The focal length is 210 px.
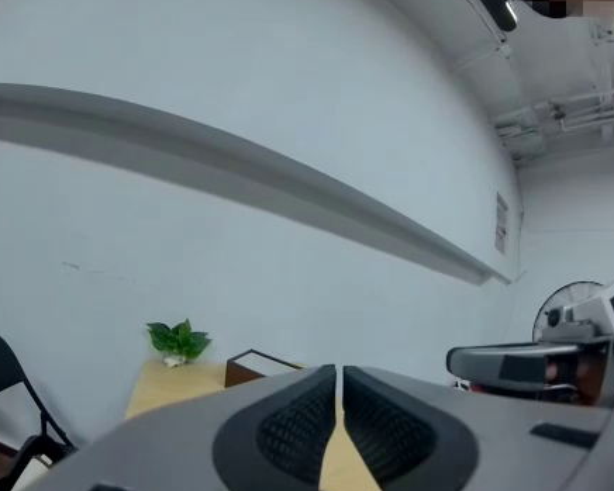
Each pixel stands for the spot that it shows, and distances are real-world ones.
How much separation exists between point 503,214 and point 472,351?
2.48 meters

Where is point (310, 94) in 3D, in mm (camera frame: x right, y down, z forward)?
(-2, -588, 747)

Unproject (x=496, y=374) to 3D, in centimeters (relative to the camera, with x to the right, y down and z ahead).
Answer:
(12.4, 8.7, 9.3)

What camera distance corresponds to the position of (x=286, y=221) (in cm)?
85.9

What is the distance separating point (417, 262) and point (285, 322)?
88.5cm

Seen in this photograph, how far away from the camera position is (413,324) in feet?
3.84

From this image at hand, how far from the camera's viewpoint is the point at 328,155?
0.76m

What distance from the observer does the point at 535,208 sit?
175.8 centimetres

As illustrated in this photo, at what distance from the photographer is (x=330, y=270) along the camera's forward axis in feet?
3.07

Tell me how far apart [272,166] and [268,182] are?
0.224 feet

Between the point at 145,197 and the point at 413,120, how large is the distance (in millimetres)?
1309

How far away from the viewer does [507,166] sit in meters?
1.85

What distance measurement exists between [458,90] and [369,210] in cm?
163.1

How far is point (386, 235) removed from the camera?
3.581ft

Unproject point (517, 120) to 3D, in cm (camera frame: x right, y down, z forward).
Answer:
(226.9, -149.0, 151.2)

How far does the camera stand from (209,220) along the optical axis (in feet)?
2.43

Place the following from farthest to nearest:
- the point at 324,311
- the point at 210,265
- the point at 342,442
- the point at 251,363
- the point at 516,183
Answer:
the point at 516,183 → the point at 324,311 → the point at 210,265 → the point at 251,363 → the point at 342,442

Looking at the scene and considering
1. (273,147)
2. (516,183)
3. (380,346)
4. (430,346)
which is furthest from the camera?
(516,183)

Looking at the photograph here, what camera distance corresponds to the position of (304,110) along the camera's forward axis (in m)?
0.73

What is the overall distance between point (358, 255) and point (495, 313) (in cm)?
216.3

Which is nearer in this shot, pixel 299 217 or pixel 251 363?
pixel 251 363

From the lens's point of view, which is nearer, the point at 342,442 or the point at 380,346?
the point at 342,442

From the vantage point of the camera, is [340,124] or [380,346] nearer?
[340,124]
